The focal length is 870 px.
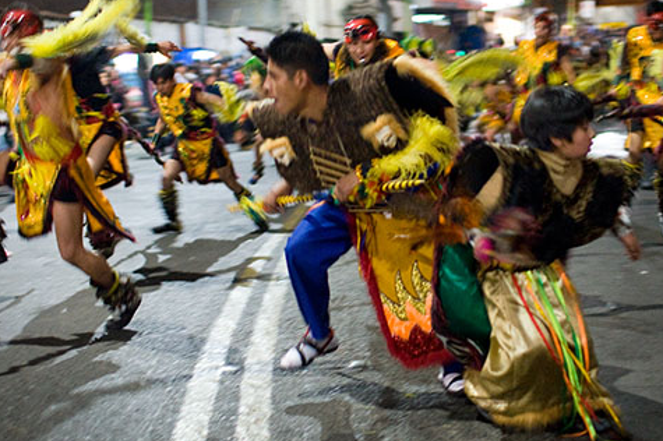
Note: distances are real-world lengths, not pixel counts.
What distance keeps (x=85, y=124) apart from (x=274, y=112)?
3351mm

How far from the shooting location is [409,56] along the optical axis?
160 inches

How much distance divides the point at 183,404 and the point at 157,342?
45.3 inches

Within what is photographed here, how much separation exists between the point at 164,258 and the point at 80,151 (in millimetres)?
2621

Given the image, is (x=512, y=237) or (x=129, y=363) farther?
(x=129, y=363)

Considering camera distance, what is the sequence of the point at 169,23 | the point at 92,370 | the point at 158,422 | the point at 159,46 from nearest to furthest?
the point at 158,422 < the point at 92,370 < the point at 159,46 < the point at 169,23

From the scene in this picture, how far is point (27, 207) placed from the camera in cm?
560

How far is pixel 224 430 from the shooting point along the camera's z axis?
3996mm

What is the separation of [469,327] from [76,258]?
8.97 ft

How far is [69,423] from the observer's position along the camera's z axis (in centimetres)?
421

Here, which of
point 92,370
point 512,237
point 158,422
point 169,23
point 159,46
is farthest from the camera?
point 169,23

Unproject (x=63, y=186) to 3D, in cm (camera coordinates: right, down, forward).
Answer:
(-167, -22, 549)

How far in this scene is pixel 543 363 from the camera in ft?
11.3

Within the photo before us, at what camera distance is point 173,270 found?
760cm

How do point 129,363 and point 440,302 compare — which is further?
point 129,363

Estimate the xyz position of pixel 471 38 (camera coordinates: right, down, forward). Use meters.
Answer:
(3.84, -5.01, 23.51)

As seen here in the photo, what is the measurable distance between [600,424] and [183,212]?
8143 millimetres

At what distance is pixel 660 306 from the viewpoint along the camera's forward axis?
225 inches

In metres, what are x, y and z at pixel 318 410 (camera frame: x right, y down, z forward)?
(-0.06, 0.90, 4.17)

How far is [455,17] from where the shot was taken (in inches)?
2035

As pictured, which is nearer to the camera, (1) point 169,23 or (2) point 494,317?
(2) point 494,317

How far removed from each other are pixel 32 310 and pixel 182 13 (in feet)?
110

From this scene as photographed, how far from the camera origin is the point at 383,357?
4.97 meters
